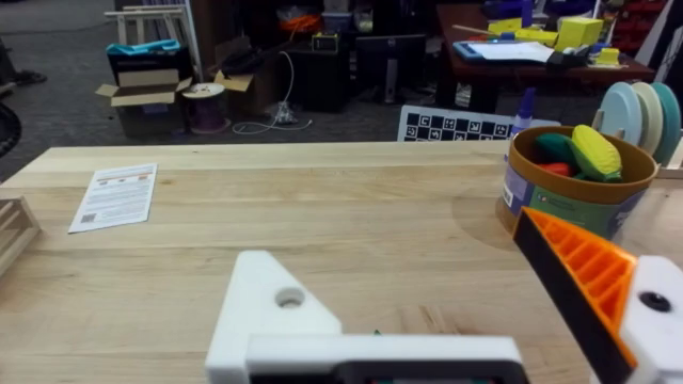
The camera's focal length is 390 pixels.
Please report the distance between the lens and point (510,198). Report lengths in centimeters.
Roughly 44.5 cm from the viewpoint.
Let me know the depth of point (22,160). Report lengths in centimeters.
Point (22,160) sits about 238.4 cm away.
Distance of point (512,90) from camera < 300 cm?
yep
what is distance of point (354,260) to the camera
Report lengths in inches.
Somewhere near 16.7 in.
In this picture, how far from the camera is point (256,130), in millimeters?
2792 mm.
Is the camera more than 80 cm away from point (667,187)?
nope
